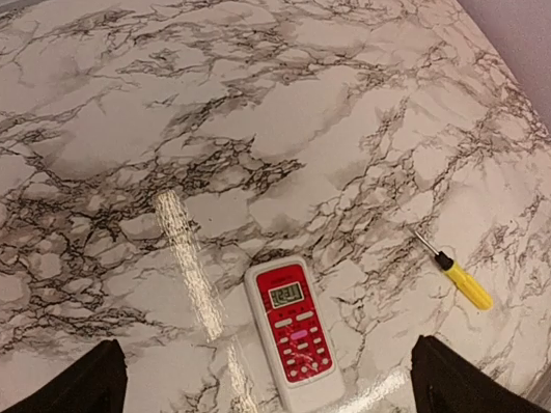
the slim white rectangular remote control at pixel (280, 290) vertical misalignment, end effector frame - 107mm down
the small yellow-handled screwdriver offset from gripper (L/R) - 219mm right
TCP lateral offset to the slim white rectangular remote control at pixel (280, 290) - 11mm right
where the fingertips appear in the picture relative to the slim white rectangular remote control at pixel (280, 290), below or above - below
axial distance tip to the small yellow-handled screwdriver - 191mm
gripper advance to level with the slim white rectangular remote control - 153mm
